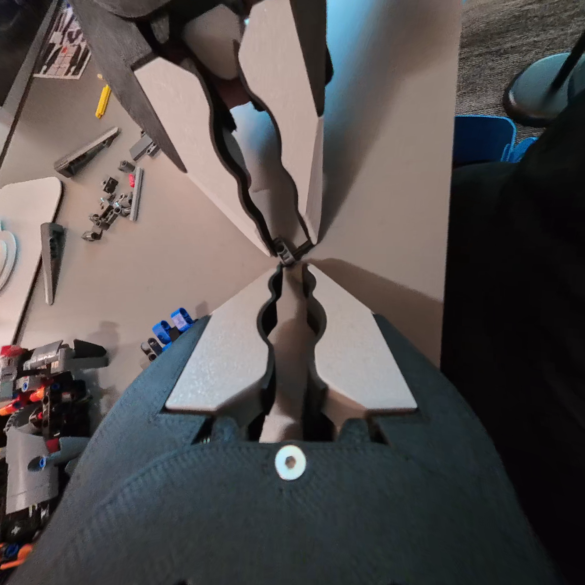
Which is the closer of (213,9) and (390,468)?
(390,468)

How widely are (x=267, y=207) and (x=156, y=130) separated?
0.255 ft

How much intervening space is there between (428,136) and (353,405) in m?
0.16

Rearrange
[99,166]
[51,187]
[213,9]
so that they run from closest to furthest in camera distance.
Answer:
[213,9] < [99,166] < [51,187]

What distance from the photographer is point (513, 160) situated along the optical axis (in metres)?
0.57

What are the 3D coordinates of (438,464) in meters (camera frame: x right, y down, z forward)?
(0.031, 0.037, 0.052)

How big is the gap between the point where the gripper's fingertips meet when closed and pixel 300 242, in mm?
20

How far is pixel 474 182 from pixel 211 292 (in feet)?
0.83

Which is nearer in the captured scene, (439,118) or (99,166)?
(439,118)

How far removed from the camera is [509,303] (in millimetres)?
147

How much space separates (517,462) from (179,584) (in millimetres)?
194

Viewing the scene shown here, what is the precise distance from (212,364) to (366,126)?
0.17 meters

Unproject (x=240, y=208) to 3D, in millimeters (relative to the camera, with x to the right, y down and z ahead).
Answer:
(-28, -45, 132)

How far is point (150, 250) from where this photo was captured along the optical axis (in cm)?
21.1

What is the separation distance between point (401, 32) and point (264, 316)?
8.34 inches

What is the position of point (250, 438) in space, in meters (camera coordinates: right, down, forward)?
(-0.025, 0.086, 0.145)

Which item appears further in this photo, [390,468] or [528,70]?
[528,70]

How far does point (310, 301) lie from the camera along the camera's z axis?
0.339 ft

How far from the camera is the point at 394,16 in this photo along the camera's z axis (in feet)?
0.55

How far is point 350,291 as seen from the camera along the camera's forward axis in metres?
0.14

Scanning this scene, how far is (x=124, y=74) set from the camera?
4.06 inches

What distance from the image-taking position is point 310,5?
0.09 meters

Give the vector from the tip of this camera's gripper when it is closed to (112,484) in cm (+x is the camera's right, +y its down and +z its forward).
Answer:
(-3.6, 5.4, -10.2)

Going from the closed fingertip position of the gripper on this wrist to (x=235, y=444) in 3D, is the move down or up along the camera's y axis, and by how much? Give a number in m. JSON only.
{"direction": "down", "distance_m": 0.048}

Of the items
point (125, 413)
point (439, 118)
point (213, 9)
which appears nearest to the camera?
point (125, 413)

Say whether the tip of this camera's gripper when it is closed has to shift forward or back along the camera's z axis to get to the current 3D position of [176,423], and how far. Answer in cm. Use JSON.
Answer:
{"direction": "back", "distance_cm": 9.2}

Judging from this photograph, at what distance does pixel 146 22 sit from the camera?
0.322 feet
